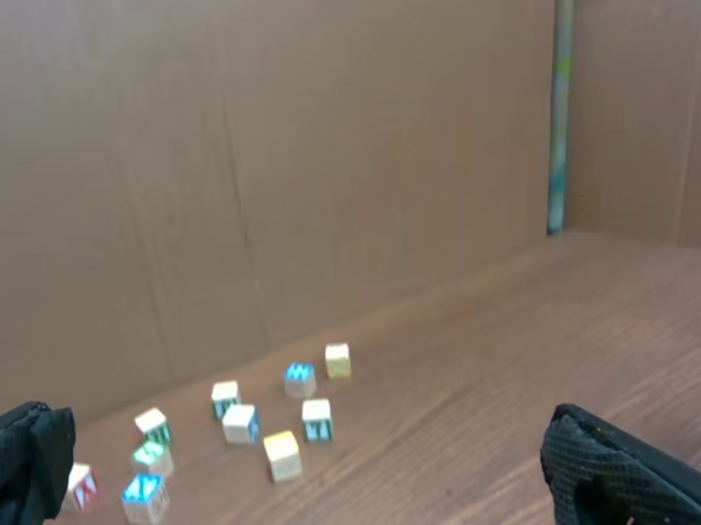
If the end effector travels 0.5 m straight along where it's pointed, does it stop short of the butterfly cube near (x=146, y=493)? no
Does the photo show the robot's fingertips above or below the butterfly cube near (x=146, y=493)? above
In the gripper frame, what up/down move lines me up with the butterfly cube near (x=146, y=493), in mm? 316 down
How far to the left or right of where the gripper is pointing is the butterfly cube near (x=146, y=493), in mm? 134 left
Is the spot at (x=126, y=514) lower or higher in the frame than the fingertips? lower
